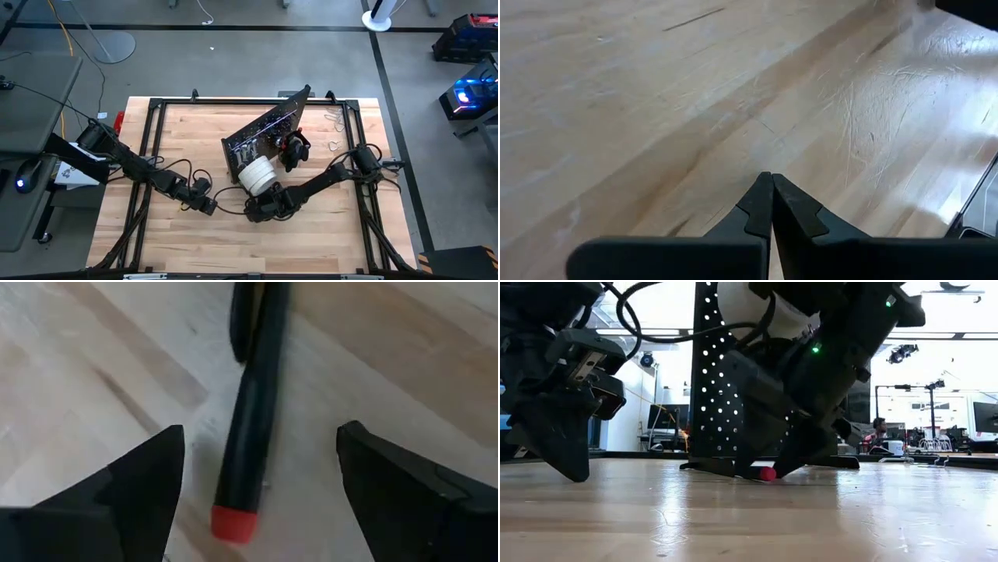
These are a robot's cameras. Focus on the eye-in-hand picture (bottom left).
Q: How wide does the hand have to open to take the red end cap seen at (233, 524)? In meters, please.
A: 0.014 meters
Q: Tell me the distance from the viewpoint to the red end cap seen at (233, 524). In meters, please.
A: 0.101 meters
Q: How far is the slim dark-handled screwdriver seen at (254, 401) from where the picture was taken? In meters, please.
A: 0.110 meters
